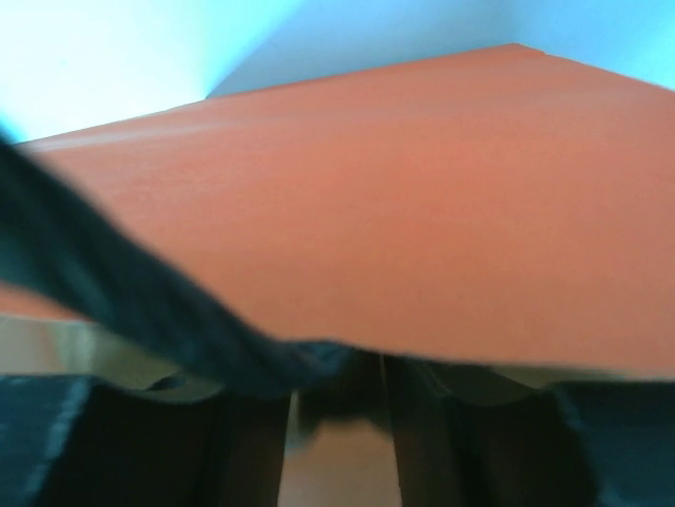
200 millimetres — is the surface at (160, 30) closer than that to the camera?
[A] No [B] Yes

A

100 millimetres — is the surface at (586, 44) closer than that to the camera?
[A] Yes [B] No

B

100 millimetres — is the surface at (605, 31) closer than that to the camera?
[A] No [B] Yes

A

